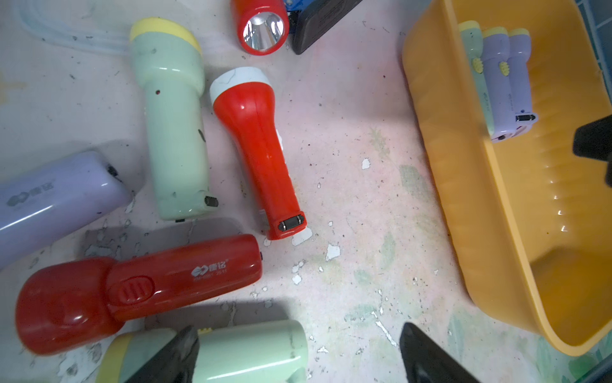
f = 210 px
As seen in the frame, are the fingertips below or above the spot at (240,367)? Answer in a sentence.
The fingertips appear above the spot at (240,367) in the frame.
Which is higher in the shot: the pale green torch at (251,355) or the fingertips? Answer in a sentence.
The fingertips are higher in the shot.
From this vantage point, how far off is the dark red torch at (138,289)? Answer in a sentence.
I'd estimate 4.8 in.
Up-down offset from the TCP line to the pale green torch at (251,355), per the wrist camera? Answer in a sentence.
That's 2.2 in down, gripper frame.
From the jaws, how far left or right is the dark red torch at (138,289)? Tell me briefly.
From here, 3.6 in to the left.
